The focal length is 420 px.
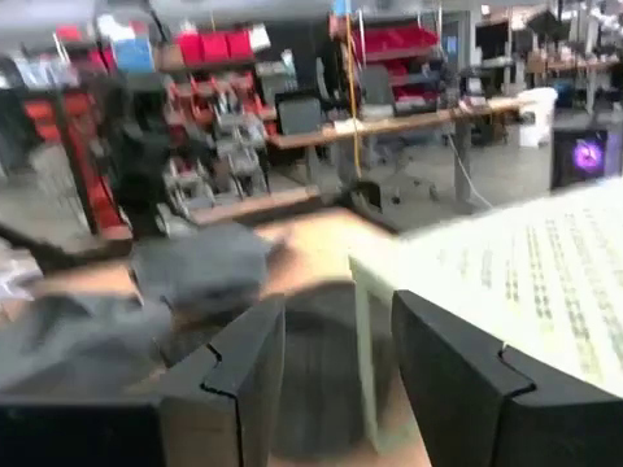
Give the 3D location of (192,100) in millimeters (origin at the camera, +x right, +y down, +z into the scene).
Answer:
(-718, -800, 2495)

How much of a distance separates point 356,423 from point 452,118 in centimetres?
306.6

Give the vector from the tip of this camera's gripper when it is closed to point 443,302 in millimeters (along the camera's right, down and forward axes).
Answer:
(52, 11, 78)

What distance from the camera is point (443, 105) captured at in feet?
10.36

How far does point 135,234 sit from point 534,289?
665mm

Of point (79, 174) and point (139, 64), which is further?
point (79, 174)

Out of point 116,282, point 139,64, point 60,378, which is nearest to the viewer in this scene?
point 60,378

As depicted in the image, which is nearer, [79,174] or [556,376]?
[556,376]

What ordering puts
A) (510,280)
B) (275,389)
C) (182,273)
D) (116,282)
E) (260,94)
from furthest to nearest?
(260,94) > (116,282) > (182,273) > (510,280) > (275,389)

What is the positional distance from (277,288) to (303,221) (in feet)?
0.87

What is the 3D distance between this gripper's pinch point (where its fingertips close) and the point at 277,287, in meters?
0.46

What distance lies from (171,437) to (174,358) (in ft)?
0.99

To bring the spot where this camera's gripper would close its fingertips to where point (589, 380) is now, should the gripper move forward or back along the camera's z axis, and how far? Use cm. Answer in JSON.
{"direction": "forward", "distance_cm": 2.5}

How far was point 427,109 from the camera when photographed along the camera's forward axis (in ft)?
9.99

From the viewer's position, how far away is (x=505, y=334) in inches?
6.35

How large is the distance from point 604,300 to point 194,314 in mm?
429

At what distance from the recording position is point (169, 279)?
19.43 inches

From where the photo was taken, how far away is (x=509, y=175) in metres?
3.96

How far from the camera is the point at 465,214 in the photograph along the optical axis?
3.35 m

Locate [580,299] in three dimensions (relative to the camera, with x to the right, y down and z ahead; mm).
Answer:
(112, 27, 176)

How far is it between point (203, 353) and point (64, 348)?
36.4 cm

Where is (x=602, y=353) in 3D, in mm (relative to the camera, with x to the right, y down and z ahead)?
(99, 41, 145)

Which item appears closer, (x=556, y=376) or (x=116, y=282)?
(x=556, y=376)

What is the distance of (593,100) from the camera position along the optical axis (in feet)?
16.97

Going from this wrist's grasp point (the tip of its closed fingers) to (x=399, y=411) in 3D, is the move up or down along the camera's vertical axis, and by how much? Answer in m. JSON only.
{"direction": "down", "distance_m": 0.116}

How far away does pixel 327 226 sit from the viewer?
0.77 metres

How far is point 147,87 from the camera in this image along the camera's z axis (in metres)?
0.57
